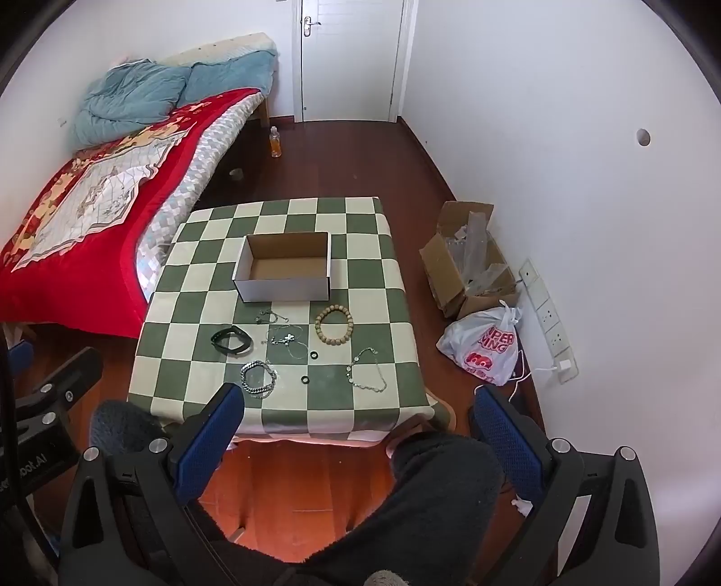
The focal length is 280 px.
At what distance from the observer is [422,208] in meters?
1.46

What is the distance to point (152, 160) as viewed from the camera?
2.613ft

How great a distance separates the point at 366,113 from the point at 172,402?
2.62 metres

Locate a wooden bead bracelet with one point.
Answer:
(334, 325)

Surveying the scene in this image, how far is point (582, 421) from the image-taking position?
0.58 metres

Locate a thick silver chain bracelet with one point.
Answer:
(258, 379)

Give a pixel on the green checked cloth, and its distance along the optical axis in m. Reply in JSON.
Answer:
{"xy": [370, 406], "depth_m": 0.439}

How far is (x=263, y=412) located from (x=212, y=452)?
1.248 feet

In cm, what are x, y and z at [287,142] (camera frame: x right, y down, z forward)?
(-55.0, -127.5, 184.6)

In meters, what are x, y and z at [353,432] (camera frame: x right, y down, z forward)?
(-0.008, 0.229, 0.472)

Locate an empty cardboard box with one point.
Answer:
[284, 273]

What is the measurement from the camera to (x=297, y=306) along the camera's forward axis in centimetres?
53.6

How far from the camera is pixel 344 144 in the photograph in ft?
6.06

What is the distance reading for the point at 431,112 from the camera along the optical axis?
1.49m

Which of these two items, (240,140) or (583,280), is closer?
(583,280)

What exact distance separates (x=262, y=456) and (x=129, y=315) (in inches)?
23.56

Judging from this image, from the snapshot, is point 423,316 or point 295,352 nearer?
point 295,352

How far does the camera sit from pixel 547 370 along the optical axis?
76.5 centimetres

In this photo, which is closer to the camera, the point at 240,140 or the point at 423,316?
the point at 423,316

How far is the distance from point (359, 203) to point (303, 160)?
49.25 inches

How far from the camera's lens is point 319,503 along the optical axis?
0.68 metres

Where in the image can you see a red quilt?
[86,194]

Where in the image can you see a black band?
[231, 341]
